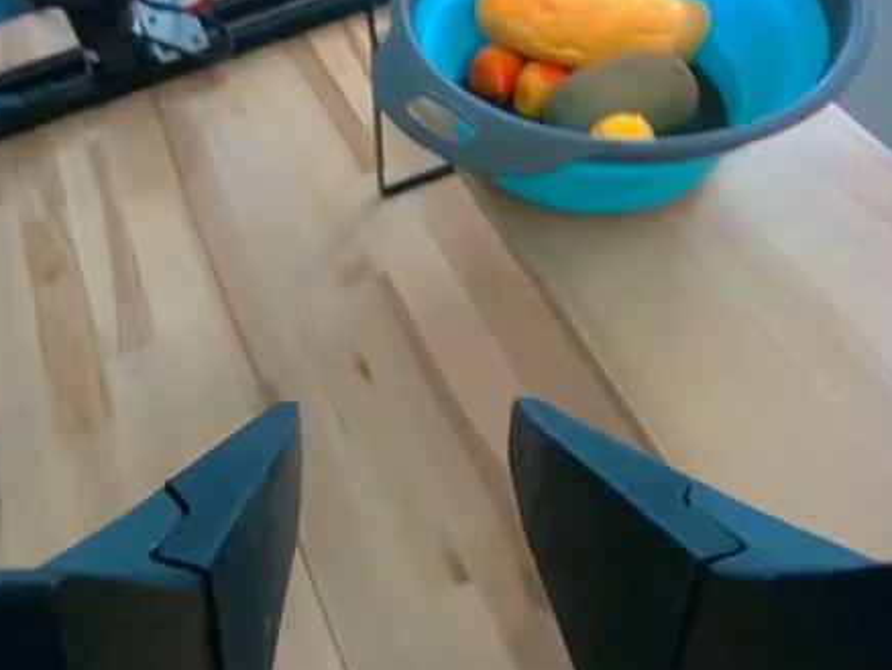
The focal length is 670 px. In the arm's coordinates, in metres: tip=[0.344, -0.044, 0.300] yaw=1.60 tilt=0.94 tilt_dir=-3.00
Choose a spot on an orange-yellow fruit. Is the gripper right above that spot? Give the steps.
Orange-yellow fruit: pixel (585, 9)
Where the gripper would land: (459, 656)
Offset right in the image ~ 0.085 m
Offset up in the image ~ 0.262 m
Image right, in the arm's axes = (cos(yaw), sin(yaw)) = (cos(1.60), sin(1.60)) = (-0.029, 1.000)
Image up, in the arm's axes = (-sin(yaw), cos(yaw)) = (-1.000, -0.029)
Move = offset right * image right + offset up * image up = 0.085 * (-0.029, 1.000) + 0.262 * (-1.000, -0.029) = (-0.264, 0.077) m
Target = tip + move = (0.344, -0.044) + (-0.264, 0.077) = (0.080, 0.033) m
Length of the move = sqrt((-0.264)**2 + 0.077**2) = 0.275 m
Lined up (within 0.02 m)? 0.275 >= 0.02, so no
